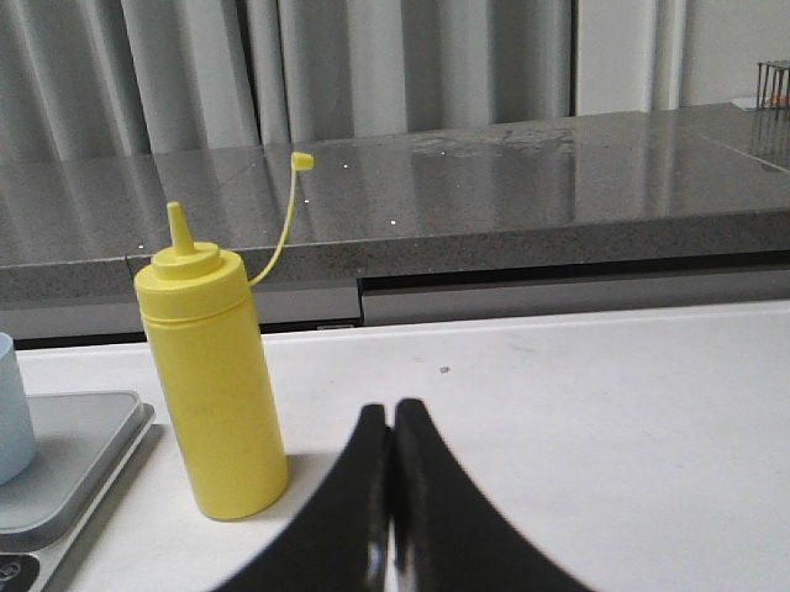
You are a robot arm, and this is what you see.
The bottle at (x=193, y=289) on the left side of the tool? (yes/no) yes
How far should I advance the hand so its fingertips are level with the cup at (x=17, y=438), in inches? 9
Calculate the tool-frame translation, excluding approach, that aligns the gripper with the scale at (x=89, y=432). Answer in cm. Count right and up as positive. -22, -18
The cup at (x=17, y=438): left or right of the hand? left
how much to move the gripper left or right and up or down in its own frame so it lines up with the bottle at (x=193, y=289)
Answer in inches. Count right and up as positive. -4, -2
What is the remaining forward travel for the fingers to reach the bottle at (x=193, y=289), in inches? 8
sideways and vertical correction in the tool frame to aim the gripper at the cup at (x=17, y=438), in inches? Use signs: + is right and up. -10, -6
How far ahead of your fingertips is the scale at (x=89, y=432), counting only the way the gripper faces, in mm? 272
